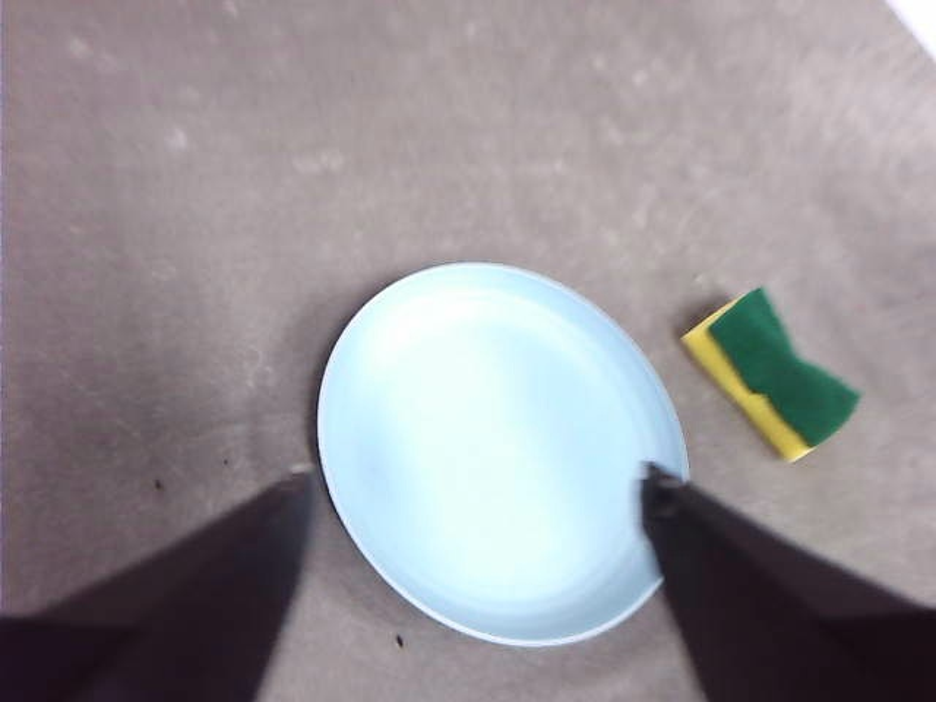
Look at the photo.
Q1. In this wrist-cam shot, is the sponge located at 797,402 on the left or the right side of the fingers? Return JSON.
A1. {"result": "right"}

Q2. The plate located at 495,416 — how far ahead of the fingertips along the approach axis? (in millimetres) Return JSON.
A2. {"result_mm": 216}

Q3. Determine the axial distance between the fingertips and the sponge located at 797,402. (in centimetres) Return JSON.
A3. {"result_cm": 26.2}

